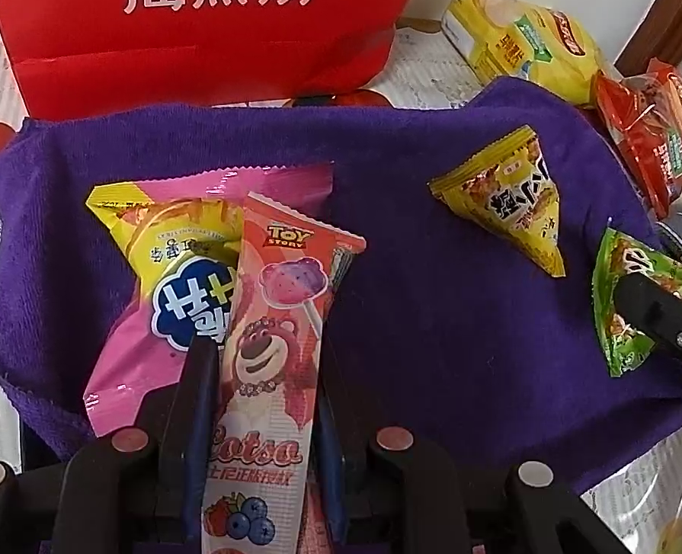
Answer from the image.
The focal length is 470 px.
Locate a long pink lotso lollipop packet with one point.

x=267, y=381

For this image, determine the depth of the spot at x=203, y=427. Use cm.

8.6

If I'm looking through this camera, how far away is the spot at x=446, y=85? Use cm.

33.3

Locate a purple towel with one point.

x=420, y=312

